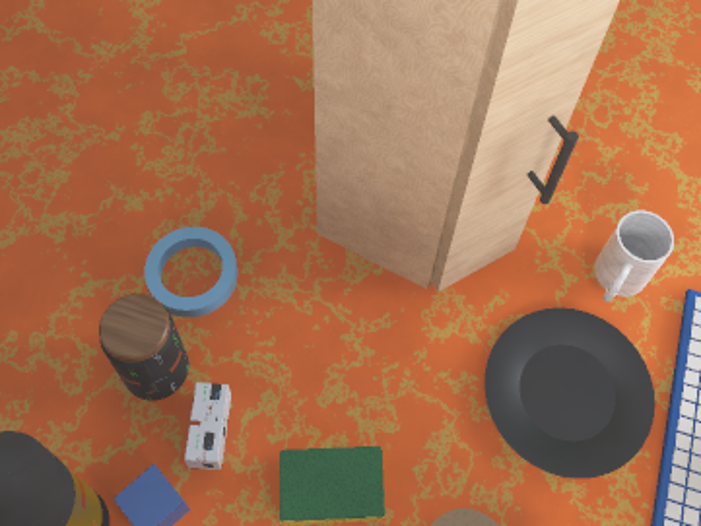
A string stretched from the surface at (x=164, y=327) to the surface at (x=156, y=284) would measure 6.3 inches.
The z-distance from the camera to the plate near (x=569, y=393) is 42.3 inches.
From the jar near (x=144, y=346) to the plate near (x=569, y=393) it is 19.0 inches.
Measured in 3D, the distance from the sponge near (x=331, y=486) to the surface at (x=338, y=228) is 11.6 inches.
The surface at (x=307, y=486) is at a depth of 39.4 inches.
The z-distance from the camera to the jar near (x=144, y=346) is 36.9 inches.
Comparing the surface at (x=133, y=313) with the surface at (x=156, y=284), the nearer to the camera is the surface at (x=133, y=313).
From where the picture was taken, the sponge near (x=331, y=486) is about 39.4 inches away.
